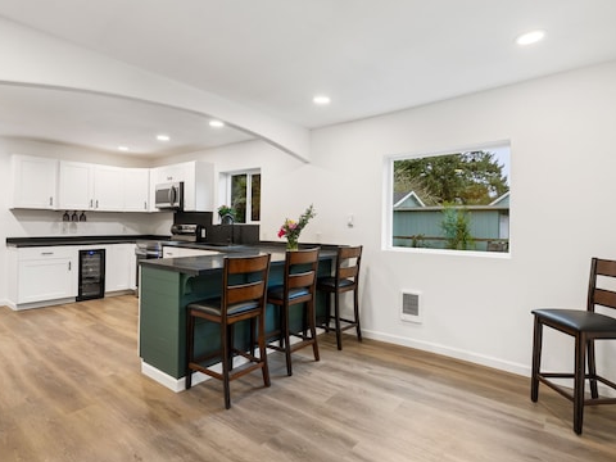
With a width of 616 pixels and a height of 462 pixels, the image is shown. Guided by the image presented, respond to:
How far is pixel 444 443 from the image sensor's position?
1963 millimetres

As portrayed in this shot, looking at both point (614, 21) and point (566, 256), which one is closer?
point (614, 21)

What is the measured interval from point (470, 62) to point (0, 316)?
6034mm

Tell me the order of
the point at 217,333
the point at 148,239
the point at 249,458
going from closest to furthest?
the point at 249,458 < the point at 217,333 < the point at 148,239

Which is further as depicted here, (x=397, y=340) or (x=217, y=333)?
(x=397, y=340)

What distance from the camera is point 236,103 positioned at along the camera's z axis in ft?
11.5

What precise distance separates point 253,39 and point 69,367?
9.82 ft

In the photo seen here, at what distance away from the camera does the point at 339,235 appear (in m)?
4.11

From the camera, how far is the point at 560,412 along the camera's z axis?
2.22 metres

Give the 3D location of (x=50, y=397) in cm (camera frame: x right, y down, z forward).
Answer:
(-177, 115, 259)

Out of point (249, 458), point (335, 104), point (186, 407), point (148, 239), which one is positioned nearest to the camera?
point (249, 458)

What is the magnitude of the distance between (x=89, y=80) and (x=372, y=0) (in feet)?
6.32

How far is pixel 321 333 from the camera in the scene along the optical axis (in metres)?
4.00

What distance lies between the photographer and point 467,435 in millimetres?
2021

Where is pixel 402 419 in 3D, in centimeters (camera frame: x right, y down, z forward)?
(61, 120, 222)

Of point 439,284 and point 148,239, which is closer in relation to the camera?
point 439,284

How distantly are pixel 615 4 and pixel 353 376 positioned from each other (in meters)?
2.92

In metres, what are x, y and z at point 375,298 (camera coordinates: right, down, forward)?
(0.73, 0.72, 3.75)

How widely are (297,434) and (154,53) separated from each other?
2.67m

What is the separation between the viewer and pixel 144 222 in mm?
6934

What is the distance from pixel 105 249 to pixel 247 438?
15.9ft

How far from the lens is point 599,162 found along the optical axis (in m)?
2.43

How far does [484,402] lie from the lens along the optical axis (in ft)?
7.84
